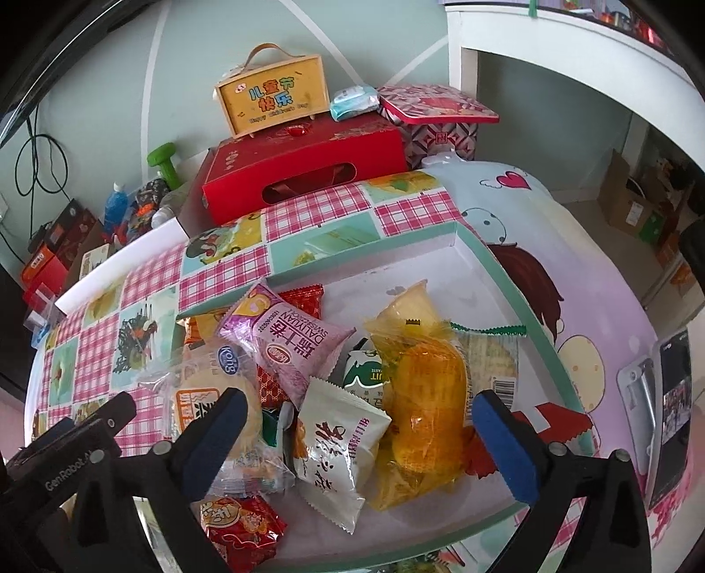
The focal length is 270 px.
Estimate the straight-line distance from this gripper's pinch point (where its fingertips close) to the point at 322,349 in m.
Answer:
0.050

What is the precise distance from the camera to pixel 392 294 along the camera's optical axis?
23.4cm

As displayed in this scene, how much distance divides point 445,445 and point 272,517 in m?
0.103

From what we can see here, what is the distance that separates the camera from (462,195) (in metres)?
0.297

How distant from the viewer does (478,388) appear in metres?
0.159

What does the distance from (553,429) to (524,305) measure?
0.114m

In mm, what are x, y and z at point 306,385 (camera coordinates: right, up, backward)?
(-33, -47, -166)

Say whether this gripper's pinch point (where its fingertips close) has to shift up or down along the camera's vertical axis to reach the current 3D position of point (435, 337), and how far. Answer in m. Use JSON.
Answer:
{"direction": "up", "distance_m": 0.022}

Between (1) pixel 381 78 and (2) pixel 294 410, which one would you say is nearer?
(2) pixel 294 410

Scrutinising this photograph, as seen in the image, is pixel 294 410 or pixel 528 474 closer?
pixel 528 474

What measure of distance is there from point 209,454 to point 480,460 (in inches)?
4.82

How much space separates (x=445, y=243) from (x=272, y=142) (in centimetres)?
36.9

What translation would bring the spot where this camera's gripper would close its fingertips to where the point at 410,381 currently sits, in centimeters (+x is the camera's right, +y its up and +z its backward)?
(2.7, 0.0, -0.7)

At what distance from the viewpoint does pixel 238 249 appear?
0.956ft

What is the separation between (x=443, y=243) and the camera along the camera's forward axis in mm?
250

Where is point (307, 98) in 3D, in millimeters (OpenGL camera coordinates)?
(-97, 410, -399)

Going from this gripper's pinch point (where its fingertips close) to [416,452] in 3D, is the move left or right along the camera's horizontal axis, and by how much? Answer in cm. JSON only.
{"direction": "right", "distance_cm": 2.9}

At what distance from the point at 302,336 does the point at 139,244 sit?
14.24 inches

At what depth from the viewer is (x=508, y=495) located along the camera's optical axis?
13.2 centimetres

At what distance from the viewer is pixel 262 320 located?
0.595 ft

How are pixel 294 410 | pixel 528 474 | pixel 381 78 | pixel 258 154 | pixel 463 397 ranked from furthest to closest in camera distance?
pixel 381 78
pixel 258 154
pixel 294 410
pixel 463 397
pixel 528 474

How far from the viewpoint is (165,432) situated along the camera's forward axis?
19.3 centimetres

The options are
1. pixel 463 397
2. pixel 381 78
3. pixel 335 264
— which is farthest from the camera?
pixel 381 78

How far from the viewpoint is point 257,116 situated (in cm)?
40.2

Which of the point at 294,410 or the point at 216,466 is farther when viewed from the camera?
the point at 294,410

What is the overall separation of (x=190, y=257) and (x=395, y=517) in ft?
1.170

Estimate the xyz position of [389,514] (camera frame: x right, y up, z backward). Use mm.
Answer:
(21, -136, -143)
